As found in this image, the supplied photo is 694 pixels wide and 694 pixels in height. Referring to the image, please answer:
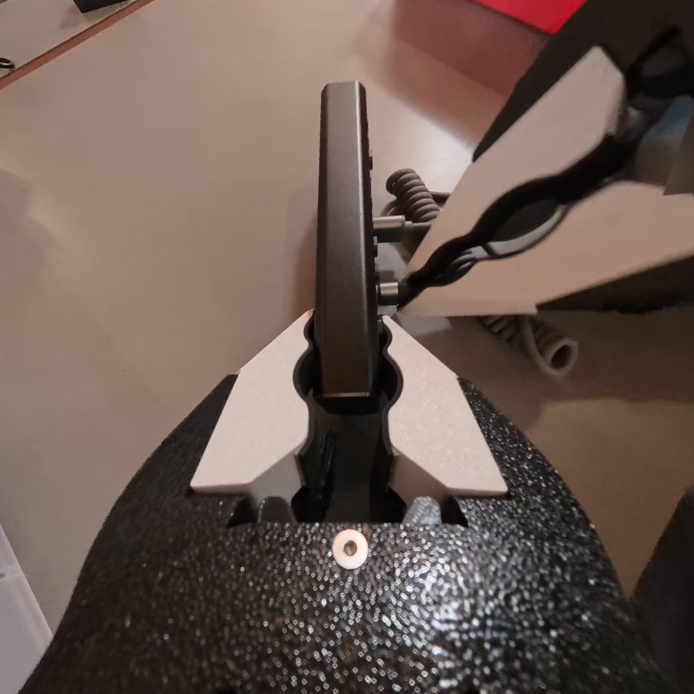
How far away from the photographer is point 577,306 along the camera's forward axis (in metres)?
0.093

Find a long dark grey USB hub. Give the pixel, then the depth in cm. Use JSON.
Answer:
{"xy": [343, 225], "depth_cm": 12.1}

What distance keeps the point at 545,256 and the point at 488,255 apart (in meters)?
0.074

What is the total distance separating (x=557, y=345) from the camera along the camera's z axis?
0.452 feet

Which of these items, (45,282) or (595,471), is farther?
(45,282)

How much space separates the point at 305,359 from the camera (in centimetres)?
10.2

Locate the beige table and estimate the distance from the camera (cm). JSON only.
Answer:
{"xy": [169, 225], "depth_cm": 19.9}

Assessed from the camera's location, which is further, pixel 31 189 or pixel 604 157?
pixel 31 189

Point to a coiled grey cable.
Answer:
(413, 195)

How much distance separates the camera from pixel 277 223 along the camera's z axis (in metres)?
0.191

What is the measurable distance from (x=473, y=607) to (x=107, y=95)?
413mm

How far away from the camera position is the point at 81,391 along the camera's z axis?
0.527ft

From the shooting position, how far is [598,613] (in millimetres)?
46

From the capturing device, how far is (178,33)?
28.7 cm

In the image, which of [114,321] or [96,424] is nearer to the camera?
[96,424]

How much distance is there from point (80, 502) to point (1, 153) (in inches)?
11.91

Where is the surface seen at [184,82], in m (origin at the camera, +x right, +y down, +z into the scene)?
(-0.143, -0.233, 0.257)

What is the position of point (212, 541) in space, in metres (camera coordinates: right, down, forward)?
(-0.023, 0.034, 0.051)

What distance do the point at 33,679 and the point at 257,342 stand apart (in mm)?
131

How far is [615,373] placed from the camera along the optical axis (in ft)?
0.458
